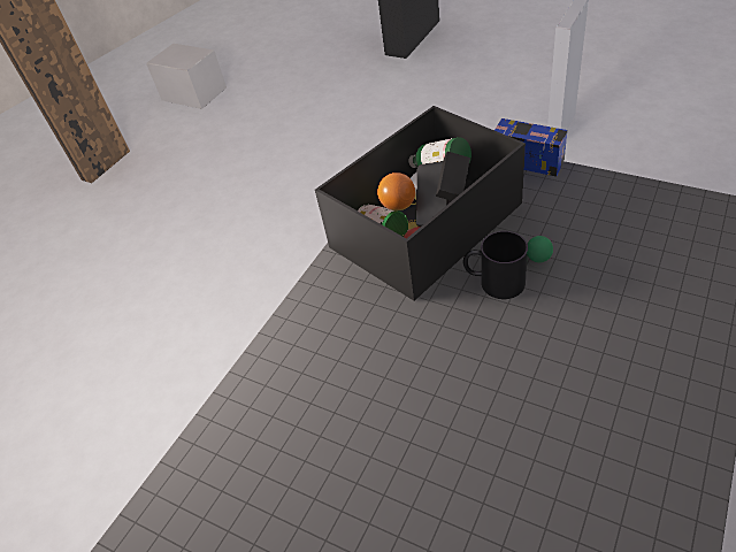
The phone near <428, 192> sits 1.35m from the camera.
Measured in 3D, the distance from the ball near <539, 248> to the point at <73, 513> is 1.49m.
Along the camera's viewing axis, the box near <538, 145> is 1.48m out.
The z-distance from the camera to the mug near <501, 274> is 1.23m.
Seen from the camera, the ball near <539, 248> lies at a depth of 1.29m.
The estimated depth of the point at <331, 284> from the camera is 1.37m.
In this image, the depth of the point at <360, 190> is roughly 1.43m.
